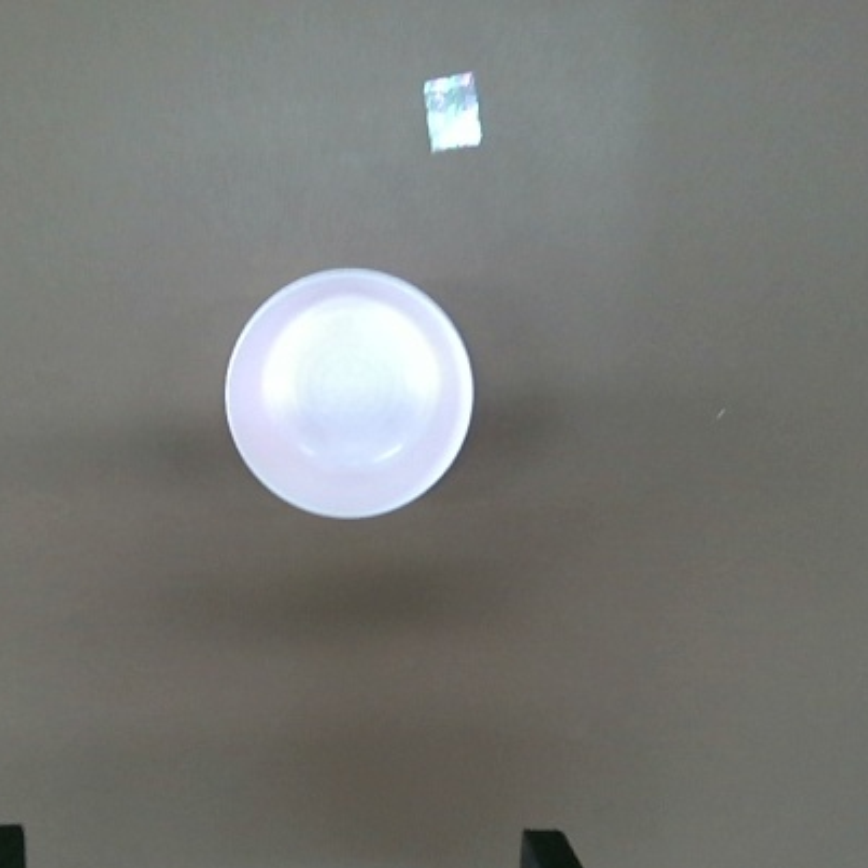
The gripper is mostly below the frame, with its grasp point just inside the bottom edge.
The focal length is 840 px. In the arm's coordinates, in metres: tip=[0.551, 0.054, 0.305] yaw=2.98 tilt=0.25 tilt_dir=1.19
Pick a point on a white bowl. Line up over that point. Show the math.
White bowl: pixel (349, 373)
Going straight down, the gripper lands at: (339, 461)
Gap right in the image ~ 0.007 m
Gap up in the image ~ 0.047 m
Image right, in the arm's axes = (cos(yaw), sin(yaw)) = (cos(2.98), sin(2.98)) = (-0.987, 0.161)
Image up, in the arm's axes = (-sin(yaw), cos(yaw)) = (-0.161, -0.987)
Move = gap right * image right + gap up * image up = 0.007 * (-0.987, 0.161) + 0.047 * (-0.161, -0.987) = (-0.014, -0.045) m
Goal = tip + move = (0.551, 0.054) + (-0.014, -0.045) = (0.537, 0.009) m
Length of the move = sqrt((-0.014)**2 + (-0.045)**2) = 0.047 m
Lined up already (within 0.02 m)? 0.047 >= 0.02, so no
